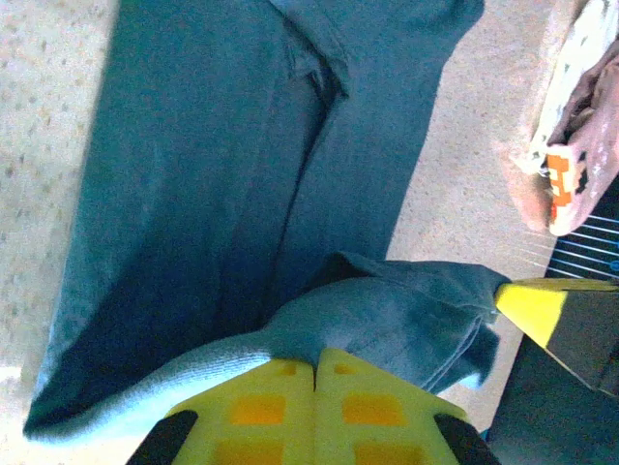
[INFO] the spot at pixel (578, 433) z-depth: 25 in.
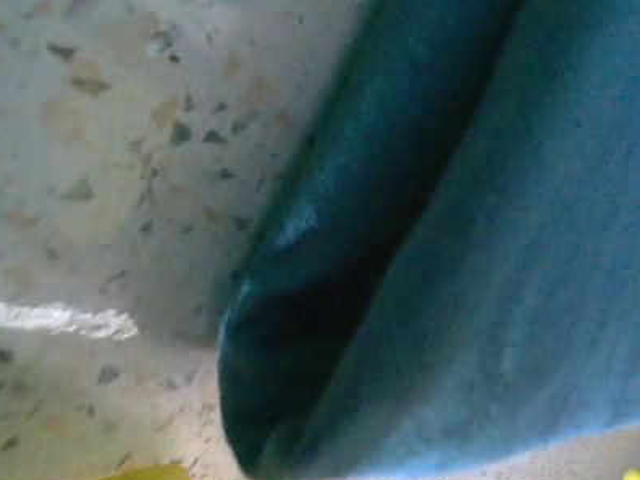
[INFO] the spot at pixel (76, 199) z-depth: 3 in.
